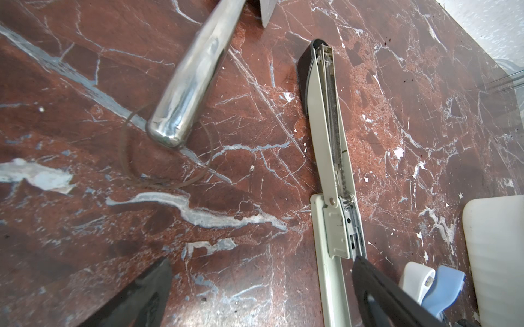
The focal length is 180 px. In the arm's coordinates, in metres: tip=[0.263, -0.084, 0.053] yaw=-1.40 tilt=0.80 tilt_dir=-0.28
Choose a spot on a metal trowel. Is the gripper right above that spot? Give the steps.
Metal trowel: pixel (173, 118)
Where the gripper would land: (233, 250)
Error right in the picture ≈ -0.047 m
Error up in the picture ≈ 0.077 m
Picture right, in the arm's axes = (cos(yaw), sin(yaw)) = (cos(-1.40), sin(-1.40)) = (0.170, -0.985)
Picture up, in the arm's axes = (-sin(yaw), cos(yaw)) = (0.985, 0.170)
Move = error right × picture right + error up × picture up = -0.047 × (0.170, -0.985) + 0.077 × (0.985, 0.170) = (0.068, 0.059) m
Target = tip + move = (0.263, -0.084) + (0.068, 0.059) = (0.331, -0.025) m
Distance to move = √(0.068² + 0.059²) = 0.090 m
Lined up (within 0.02 m)? 0.090 ≥ 0.02, so no
